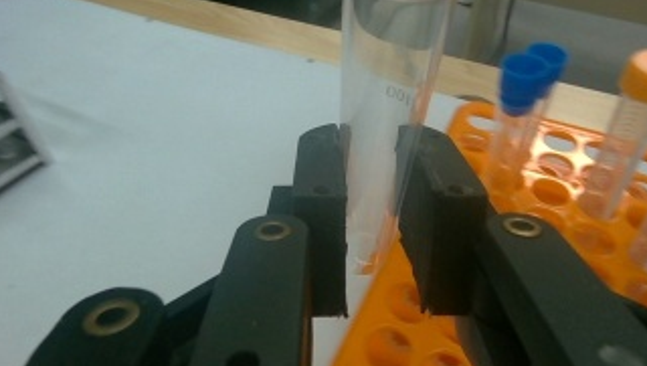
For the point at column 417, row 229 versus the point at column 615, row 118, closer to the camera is the point at column 417, row 229.
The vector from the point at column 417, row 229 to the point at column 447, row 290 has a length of thirteen millimetres.
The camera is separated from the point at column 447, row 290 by eighty-two millimetres.
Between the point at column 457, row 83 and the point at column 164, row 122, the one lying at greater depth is the point at column 457, row 83.
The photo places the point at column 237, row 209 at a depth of two hundred eighty-two millimetres.
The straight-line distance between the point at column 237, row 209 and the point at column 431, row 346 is one hundred fifty-six millimetres.
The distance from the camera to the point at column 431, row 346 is one hundred sixty-seven millimetres.
